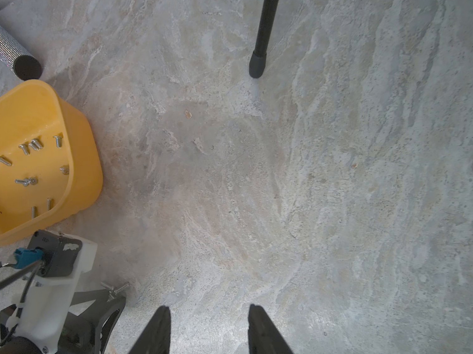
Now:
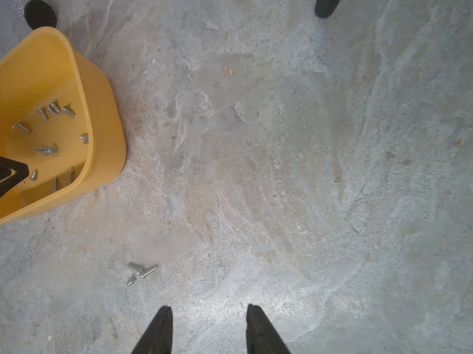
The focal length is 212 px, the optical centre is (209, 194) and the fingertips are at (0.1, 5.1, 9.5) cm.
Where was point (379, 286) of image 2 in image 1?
[315, 280]
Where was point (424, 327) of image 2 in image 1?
[350, 311]
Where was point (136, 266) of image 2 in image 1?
[111, 285]
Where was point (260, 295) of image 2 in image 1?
[223, 300]
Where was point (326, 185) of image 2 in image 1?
[268, 201]
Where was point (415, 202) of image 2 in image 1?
[332, 210]
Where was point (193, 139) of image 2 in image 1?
[161, 168]
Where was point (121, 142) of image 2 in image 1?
[98, 172]
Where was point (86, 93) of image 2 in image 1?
[68, 132]
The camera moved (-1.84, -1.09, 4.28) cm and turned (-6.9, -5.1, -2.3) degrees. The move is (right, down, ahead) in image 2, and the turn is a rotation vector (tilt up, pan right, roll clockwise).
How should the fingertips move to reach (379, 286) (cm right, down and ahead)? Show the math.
Match in image 1: (315, 280)
Lens distortion: small
Corrected for the turn = (315, 280) rotated by (6.9, 5.1, 2.3) degrees = (331, 259)
Parallax in x = 331 - 379 = -48 px
Pixels from centre = 331 - 209 = 122 px
Depth = (focal length * move right - pixels from centre * move ahead) / parallax = (212 * (-1.84) - 122 * 4.28) / (-48) = (-390.08 - 522.16) / (-48) = -912.24 / (-48) = 19.0 cm
Right of the camera ≈ 15.3 cm
Down from the camera ≈ 7.7 cm
Offset = (right, down, depth) - fingertips = (15.3, 7.7, 19.0) - (0.1, 5.1, 9.5) = (15.2, 2.6, 9.5) cm
Between the fingers? no
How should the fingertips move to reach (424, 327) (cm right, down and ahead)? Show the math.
Match in image 1: (350, 311)
Lens distortion: small
Corrected for the turn = (350, 311) rotated by (6.9, 5.1, 2.3) degrees = (365, 292)
Parallax in x = 365 - 424 = -59 px
Pixels from centre = 365 - 209 = 156 px
Depth = (focal length * move right - pixels from centre * move ahead) / parallax = (212 * (-1.84) - 156 * 4.28) / (-59) = (-390.08 - 667.68) / (-59) = -1057.76 / (-59) = 17.9 cm
Right of the camera ≈ 18.3 cm
Down from the camera ≈ 10.5 cm
Offset = (right, down, depth) - fingertips = (18.3, 10.5, 17.9) - (0.1, 5.1, 9.5) = (18.2, 5.4, 8.4) cm
Between the fingers? no
